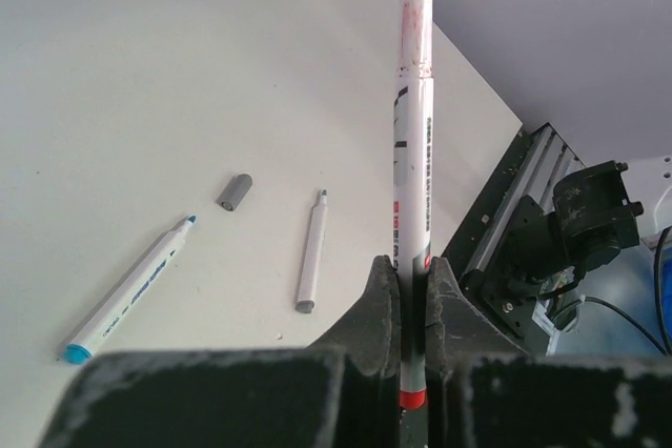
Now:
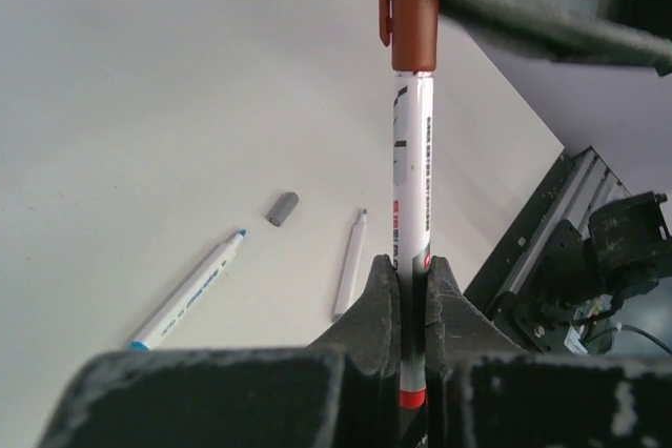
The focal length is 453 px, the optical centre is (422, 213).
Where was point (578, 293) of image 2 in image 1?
[544, 268]
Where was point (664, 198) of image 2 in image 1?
[625, 167]
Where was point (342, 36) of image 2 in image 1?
[291, 9]
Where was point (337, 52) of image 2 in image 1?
[286, 25]
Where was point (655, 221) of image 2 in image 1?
[616, 190]
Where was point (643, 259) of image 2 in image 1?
[603, 225]
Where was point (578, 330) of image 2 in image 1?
[544, 304]
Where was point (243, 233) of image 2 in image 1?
[192, 220]
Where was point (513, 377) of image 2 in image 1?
on the gripper
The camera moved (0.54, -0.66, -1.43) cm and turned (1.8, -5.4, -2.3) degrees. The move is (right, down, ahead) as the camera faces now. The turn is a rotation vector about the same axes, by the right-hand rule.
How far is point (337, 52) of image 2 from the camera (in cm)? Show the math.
In image 1: (286, 25)
Lens distortion: small
With the camera's turn undone = (286, 25) rotated by (-1.8, 5.4, 2.3) degrees = (340, 41)
Parallax in y = 41 − 52 = -11 px
Pixels from centre = 41 − 213 = -172 px
Depth = (focal length × move down − pixels from centre × move ahead) ÷ parallax = (453 × (-0.66) − (-172) × (-1.43)) ÷ (-11) = (-298.98 − 245.96) ÷ (-11) = -544.94 ÷ (-11) = 49.5 cm
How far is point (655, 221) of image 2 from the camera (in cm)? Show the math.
In image 1: (616, 190)
Lens distortion: small
With the camera's turn undone = (616, 190) rotated by (-1.8, 5.4, 2.3) degrees = (669, 213)
Parallax in x = 669 − 655 = 14 px
Pixels from centre = 669 − 422 = 247 px
Depth = (focal length × move right − pixels from centre × move ahead) ÷ parallax = (453 × 0.54 − 247 × (-1.43)) ÷ 14 = (244.62 − (-353.21)) ÷ 14 = 597.83 ÷ 14 = 42.7 cm
